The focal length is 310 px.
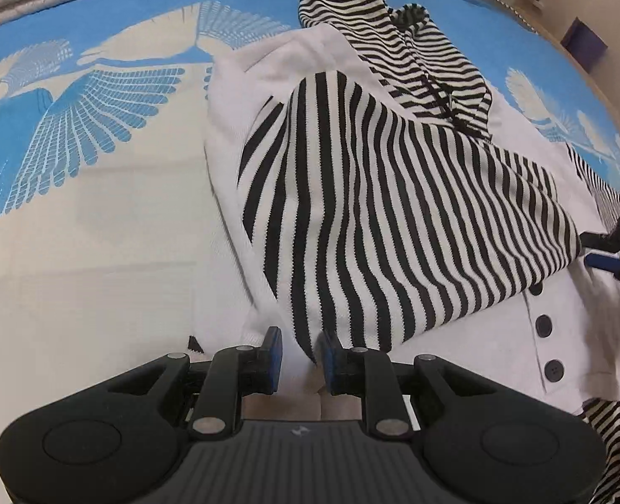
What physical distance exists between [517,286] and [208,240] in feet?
0.763

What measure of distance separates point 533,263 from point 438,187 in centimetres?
11.1

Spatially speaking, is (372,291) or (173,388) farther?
(372,291)

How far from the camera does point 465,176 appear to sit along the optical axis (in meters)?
0.241

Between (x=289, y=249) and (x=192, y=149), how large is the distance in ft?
0.363

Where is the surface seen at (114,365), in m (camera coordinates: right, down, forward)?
(-0.112, 0.065, 0.146)

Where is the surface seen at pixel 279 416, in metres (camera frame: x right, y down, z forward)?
(-0.015, 0.083, 0.143)

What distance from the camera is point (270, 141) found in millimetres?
213

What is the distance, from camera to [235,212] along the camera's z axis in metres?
0.188

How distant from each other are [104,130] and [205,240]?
0.141 metres

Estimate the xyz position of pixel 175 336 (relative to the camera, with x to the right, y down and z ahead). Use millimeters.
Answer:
(-76, 47, 161)

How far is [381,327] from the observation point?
0.173 meters

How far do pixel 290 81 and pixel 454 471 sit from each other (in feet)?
0.961

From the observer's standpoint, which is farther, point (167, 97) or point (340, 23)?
point (340, 23)

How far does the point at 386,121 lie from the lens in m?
0.225

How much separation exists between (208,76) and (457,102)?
0.276 metres

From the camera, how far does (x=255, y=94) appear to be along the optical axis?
233mm

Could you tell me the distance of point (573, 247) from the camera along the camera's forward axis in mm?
237

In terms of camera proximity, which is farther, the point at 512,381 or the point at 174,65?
the point at 174,65

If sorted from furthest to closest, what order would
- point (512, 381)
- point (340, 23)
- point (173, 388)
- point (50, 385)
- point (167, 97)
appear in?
point (340, 23), point (167, 97), point (512, 381), point (50, 385), point (173, 388)

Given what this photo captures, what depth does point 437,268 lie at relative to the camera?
0.202m

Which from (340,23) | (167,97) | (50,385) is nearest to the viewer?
(50,385)

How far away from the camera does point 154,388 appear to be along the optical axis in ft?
0.227
